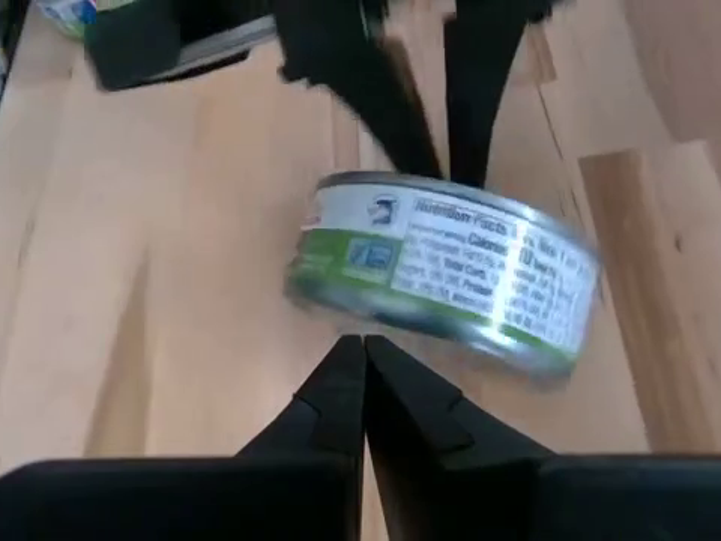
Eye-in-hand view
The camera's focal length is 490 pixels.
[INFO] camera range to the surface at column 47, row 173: 257mm.
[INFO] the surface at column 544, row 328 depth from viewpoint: 111mm.
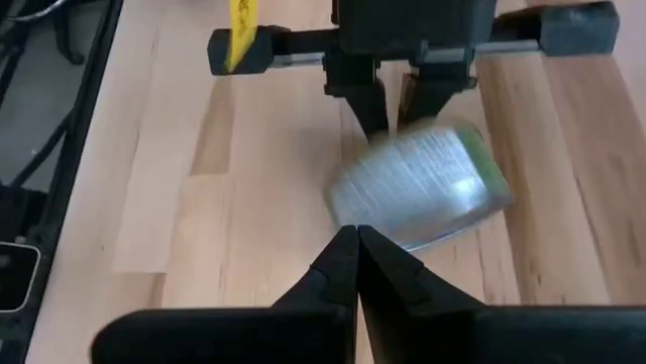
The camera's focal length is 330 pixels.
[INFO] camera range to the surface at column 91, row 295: 225mm.
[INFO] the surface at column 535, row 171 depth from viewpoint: 202mm.
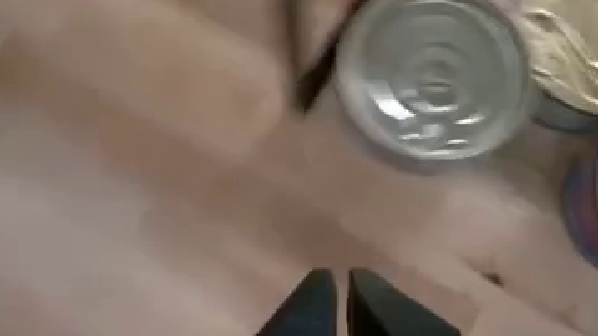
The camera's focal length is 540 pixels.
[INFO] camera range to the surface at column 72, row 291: 264mm.
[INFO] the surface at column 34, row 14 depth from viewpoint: 300mm.
